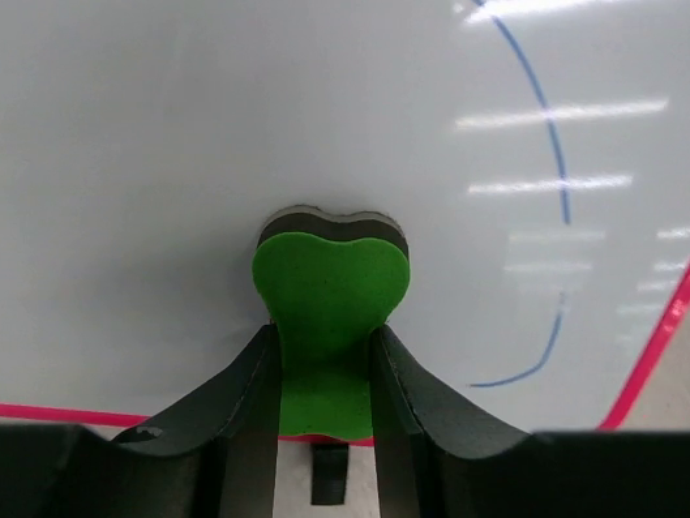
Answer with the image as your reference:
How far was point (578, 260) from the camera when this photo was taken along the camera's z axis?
15.3 cm

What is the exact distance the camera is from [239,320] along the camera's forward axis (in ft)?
0.495

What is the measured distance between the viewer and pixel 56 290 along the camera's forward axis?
13.5 cm

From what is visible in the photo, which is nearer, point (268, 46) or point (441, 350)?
point (268, 46)

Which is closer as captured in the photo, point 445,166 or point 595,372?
point 445,166

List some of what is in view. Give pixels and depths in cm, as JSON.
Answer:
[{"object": "whiteboard", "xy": [175, 152], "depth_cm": 12.9}, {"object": "green eraser", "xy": [330, 281], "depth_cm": 13.1}]

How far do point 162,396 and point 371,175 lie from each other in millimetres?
93

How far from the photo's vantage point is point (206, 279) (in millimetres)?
145

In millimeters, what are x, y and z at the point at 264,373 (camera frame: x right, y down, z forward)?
(-17, 24, 104)

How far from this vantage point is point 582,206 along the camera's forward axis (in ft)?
0.474

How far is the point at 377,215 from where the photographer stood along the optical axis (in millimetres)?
141

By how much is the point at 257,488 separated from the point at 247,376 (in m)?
0.021

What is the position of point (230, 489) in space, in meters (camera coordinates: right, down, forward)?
(-0.016, 0.031, 0.068)

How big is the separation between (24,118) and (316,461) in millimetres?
150

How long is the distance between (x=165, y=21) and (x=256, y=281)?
6.3 centimetres

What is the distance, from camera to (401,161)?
0.442 ft

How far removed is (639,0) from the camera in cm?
12.1

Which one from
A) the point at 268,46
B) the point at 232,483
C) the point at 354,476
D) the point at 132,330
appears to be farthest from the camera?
the point at 354,476
